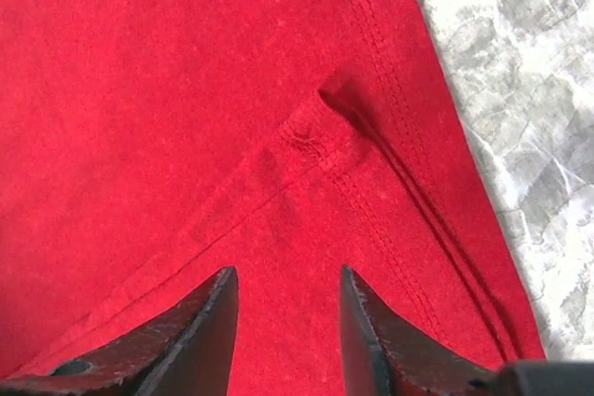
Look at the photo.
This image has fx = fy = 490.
The gap from the gripper tips to the red cloth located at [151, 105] is around 14.8 cm.
